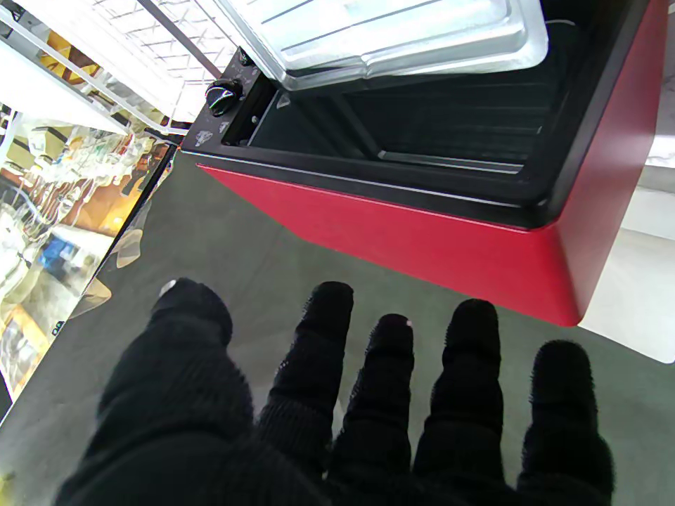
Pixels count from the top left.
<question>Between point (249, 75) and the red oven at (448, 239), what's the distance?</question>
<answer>0.241m</answer>
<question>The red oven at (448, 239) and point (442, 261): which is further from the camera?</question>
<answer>point (442, 261)</answer>
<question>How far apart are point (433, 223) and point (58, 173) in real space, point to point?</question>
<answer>2.622m</answer>
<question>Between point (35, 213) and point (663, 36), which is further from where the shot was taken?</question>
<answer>point (35, 213)</answer>
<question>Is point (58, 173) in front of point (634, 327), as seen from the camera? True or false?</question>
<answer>false</answer>
